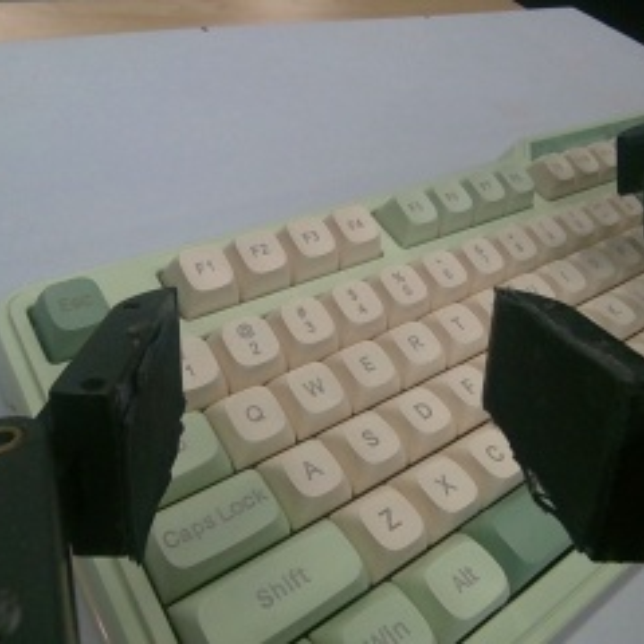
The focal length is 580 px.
<question>To group a napkin with the key at (210, 529), which side of the photo, right or left, should it be placed on?</question>
<answer>left</answer>
<question>If arms enter from the left and right edges of the photo and the nearer arm always does the grasp, should the right arm take the key at (210, 529)?</question>
<answer>no</answer>
